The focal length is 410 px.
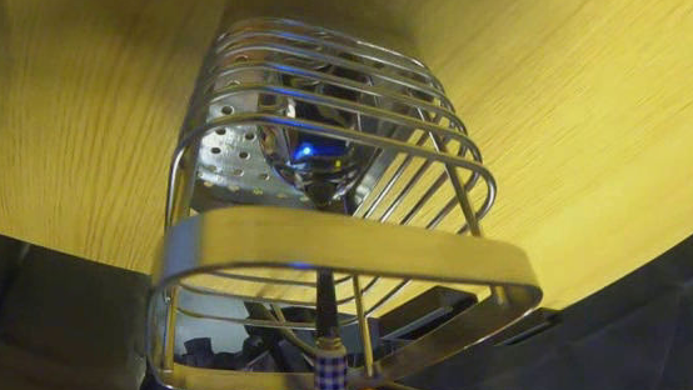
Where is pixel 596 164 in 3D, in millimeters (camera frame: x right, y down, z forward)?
(144, -24, 207)

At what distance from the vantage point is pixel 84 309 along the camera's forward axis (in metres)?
0.371

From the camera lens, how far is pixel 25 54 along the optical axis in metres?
0.113

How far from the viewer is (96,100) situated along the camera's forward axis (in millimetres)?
140

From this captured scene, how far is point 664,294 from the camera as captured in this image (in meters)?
0.597

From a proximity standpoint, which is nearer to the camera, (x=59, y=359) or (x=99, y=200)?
(x=99, y=200)

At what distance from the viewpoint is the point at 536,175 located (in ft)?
0.692

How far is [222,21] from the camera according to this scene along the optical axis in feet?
0.408

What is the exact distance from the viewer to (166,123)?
0.515 ft

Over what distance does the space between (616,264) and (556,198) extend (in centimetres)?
19.3

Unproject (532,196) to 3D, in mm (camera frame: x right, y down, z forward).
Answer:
(111, -1, 228)

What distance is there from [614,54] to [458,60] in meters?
0.076

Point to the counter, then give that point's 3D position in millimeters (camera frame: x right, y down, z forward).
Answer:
[588, 16], at (96, -84, 128)

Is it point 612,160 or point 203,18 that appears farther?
point 612,160

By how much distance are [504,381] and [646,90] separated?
35.71 inches

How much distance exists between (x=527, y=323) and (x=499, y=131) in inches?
12.85

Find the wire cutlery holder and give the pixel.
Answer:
(324, 179)

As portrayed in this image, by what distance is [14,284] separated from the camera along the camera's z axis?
327 millimetres

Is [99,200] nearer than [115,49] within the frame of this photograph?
No
